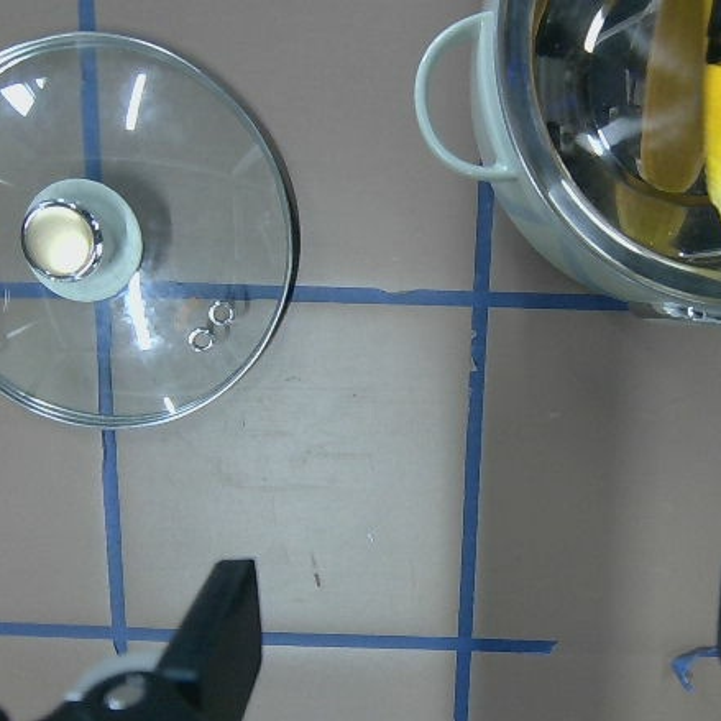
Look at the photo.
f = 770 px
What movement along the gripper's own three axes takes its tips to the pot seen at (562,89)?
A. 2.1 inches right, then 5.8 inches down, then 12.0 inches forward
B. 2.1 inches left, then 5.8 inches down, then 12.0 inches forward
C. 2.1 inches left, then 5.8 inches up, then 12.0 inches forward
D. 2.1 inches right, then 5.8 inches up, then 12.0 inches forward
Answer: D.
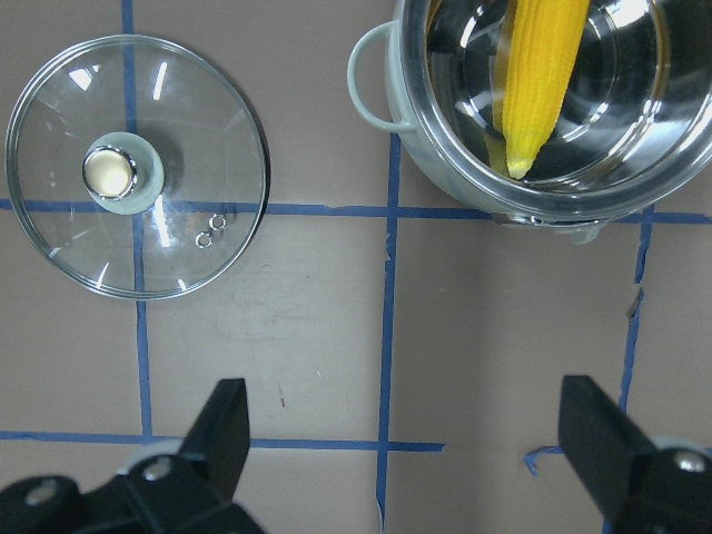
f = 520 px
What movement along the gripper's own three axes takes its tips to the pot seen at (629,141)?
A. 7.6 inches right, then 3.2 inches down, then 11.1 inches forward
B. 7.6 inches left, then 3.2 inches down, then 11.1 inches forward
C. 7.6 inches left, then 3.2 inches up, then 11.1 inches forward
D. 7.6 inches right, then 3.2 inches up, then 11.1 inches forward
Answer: D.
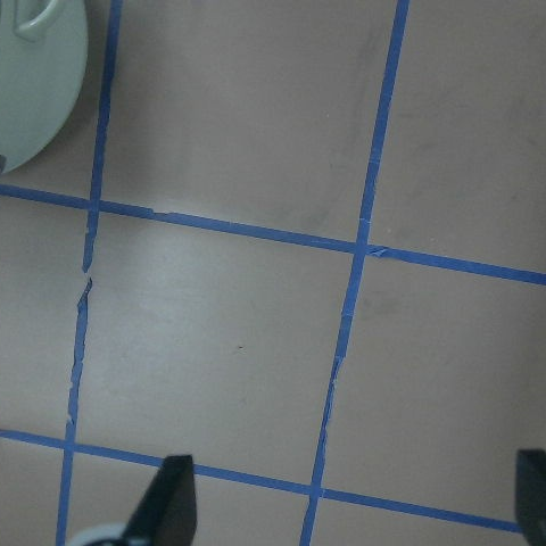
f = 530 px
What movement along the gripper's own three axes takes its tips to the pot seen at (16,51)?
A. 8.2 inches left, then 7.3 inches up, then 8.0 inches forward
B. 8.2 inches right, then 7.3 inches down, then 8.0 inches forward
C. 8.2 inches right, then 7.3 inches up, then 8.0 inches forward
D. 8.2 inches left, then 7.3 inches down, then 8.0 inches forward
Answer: A.
